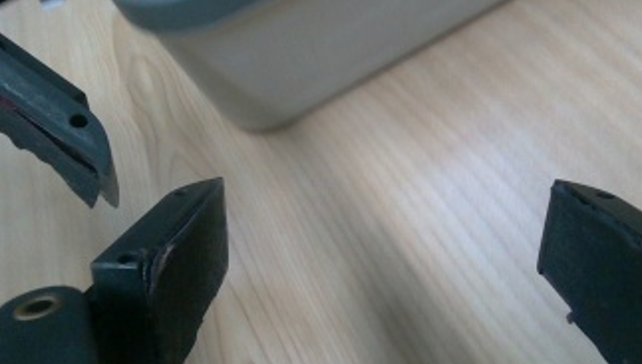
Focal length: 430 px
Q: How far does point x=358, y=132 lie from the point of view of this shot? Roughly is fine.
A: 8 in.
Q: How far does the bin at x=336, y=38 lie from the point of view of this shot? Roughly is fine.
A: 8 in.
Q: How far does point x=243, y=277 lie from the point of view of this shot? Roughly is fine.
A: 7 in.
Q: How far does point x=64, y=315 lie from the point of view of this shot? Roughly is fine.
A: 2 in.
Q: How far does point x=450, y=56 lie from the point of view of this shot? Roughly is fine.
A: 9 in.
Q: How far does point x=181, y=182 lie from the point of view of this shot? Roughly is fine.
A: 9 in.
